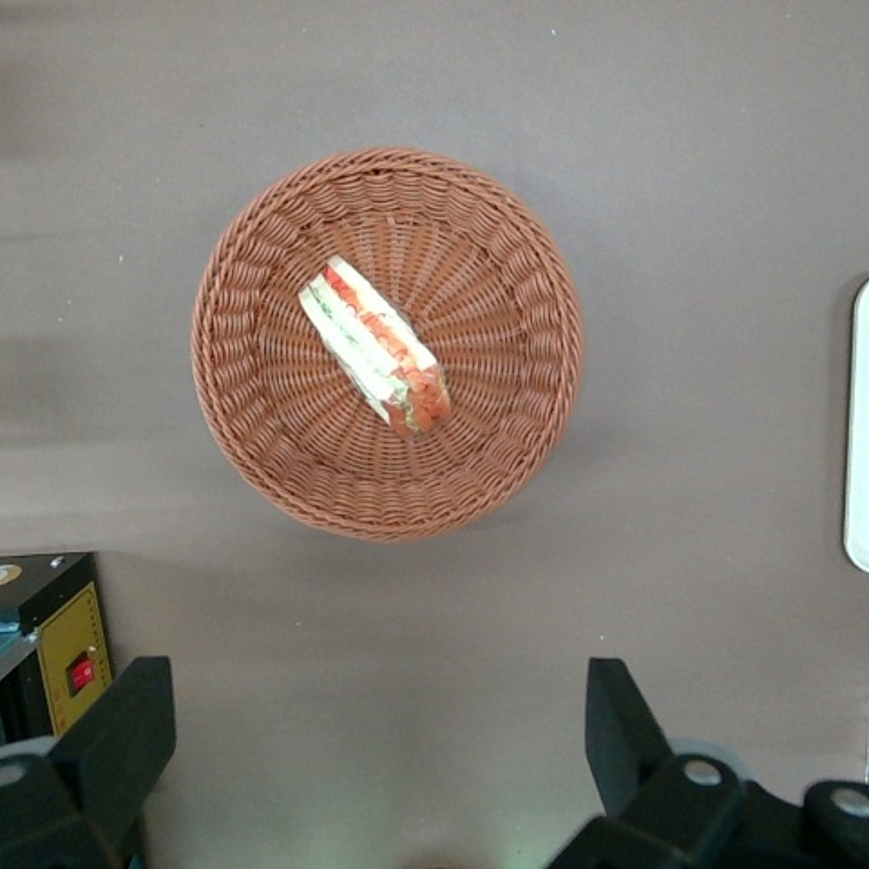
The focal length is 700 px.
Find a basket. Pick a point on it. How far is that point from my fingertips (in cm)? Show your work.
Where the fingertips would meet: pixel (385, 669), depth ~ 16.3 cm
Basket: pixel (259, 435), depth ~ 56.1 cm
Ahead = object depth - fingertip depth = 56.1 - 16.3 = 39.8 cm
Right of the fingertips ~ -13.0 cm
Down from the fingertips ~ -5.9 cm
Total distance = sqrt(ahead**2 + right**2 + down**2) = sqrt(39.8**2 + (-13.0)**2 + (-5.9)**2) = 42.3 cm
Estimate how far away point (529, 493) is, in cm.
60.9
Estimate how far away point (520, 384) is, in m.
0.57
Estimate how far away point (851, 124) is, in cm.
54.6
